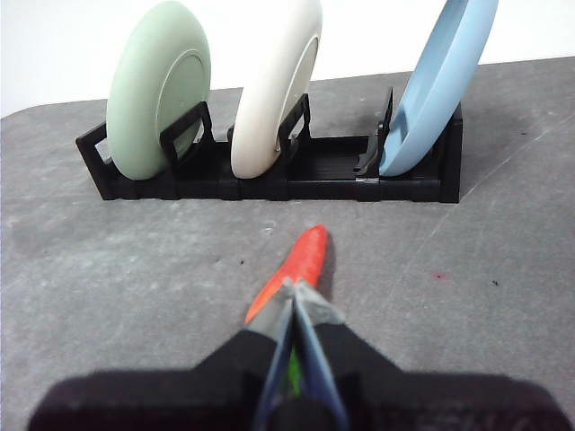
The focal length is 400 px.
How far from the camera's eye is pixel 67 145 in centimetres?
66.8

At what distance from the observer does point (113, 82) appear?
0.359 metres

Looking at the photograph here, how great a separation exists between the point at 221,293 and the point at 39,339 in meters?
0.139

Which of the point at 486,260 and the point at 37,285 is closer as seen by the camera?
the point at 486,260

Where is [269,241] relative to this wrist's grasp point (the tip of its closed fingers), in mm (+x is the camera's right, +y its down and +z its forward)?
(-23, -1, 229)

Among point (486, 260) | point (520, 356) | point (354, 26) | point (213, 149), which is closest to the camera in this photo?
point (520, 356)

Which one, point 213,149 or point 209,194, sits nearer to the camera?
point 209,194

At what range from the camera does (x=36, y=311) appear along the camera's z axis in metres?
0.333

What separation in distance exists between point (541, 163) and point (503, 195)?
0.230ft

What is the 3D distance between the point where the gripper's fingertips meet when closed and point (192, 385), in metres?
0.080

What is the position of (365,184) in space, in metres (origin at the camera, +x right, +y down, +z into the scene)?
(0.067, -0.028, 0.386)

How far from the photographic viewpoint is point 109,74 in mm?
853

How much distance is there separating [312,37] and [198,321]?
0.854 feet

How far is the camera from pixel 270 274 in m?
0.327

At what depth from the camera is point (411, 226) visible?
34.8 cm

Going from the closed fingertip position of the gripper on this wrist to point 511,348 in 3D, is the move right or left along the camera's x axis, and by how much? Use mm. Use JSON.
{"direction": "right", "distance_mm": 127}

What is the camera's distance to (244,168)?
382 mm

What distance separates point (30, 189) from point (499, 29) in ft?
2.399

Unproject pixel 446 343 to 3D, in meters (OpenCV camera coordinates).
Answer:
(0.093, 0.079, 0.248)

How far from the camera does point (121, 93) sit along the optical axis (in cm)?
36.2

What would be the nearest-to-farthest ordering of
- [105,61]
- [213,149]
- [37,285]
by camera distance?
[37,285] < [213,149] < [105,61]

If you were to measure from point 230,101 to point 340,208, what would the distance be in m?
0.432

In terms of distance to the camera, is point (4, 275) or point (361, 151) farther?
point (361, 151)

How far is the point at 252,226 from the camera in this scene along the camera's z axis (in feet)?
1.268

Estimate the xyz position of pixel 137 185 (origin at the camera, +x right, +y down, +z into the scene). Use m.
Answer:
(-0.179, -0.033, 0.461)

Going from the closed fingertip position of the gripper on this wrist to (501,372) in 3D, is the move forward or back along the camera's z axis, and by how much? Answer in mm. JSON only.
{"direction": "forward", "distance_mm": 94}

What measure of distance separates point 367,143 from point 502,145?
0.143m
